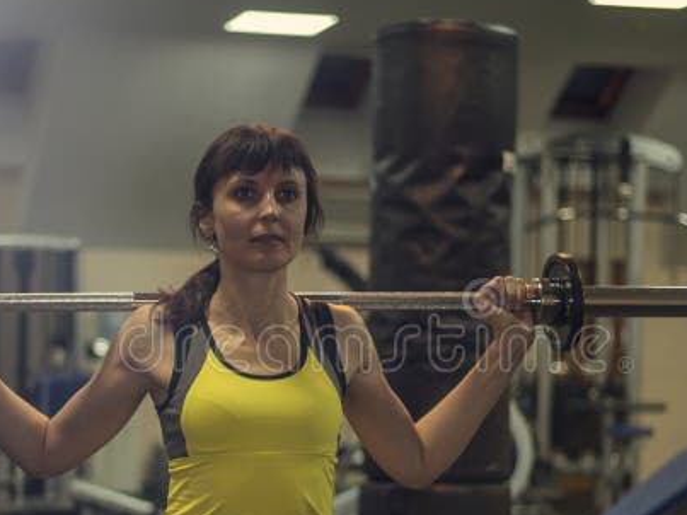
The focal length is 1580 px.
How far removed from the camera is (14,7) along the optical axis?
694 centimetres

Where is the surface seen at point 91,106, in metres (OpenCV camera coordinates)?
(-1.26, -0.75, 7.97)

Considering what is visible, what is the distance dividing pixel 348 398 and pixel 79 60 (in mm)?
6051

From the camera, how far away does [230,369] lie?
175 centimetres

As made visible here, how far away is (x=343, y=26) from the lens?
24.1 feet

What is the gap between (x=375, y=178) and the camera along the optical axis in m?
3.43

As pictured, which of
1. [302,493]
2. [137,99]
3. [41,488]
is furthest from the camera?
[137,99]

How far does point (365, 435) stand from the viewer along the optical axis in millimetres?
1919

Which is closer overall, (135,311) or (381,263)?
(135,311)

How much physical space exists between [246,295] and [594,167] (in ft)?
19.0

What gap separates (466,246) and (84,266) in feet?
18.5

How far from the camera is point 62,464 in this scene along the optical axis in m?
1.86

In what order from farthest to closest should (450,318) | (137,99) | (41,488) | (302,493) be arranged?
(137,99)
(41,488)
(450,318)
(302,493)

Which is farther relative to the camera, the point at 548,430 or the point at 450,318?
the point at 548,430

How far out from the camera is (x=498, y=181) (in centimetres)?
335

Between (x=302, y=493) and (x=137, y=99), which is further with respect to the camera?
(x=137, y=99)

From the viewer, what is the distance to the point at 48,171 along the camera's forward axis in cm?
824

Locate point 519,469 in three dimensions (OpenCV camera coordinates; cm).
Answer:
(76, 92, 682)

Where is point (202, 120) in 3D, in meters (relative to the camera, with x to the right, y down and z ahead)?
(-0.72, -0.70, 8.17)

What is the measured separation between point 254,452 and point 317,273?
7.27m

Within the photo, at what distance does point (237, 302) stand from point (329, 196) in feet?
23.5

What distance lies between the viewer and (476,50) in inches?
130

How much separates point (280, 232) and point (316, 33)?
18.9 feet
